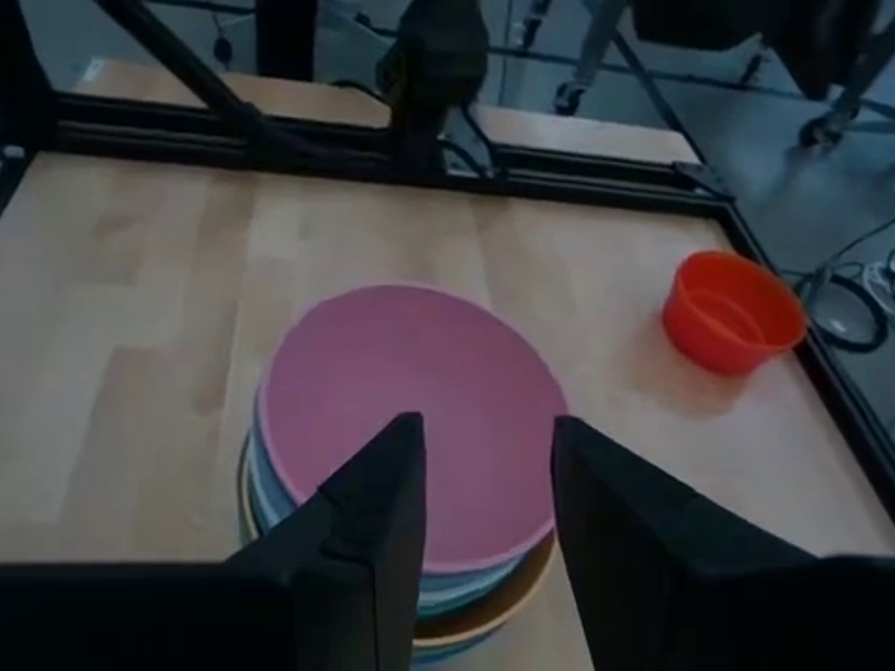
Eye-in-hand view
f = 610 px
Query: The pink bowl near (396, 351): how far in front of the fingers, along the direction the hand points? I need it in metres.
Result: The pink bowl near (396, 351) is 0.22 m ahead.
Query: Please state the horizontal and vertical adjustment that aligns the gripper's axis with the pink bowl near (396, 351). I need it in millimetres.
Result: The alignment correction needed for the pink bowl near (396, 351) in the gripper's own frame is 28 mm left and 69 mm down.
